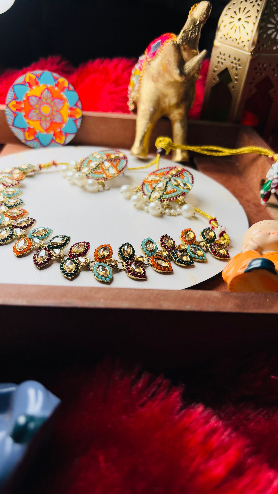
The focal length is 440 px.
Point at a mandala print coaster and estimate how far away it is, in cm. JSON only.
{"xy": [43, 109], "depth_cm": 49.2}
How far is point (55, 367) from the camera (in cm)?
30.9
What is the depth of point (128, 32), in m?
0.638
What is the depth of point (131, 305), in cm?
27.8
